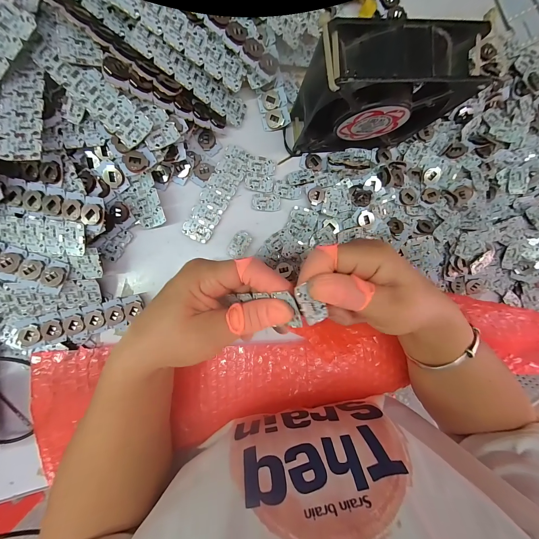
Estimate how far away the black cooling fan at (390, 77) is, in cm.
21.6
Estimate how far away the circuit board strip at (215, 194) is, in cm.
26.6
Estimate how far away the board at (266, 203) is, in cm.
27.2
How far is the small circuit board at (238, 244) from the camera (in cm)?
27.1
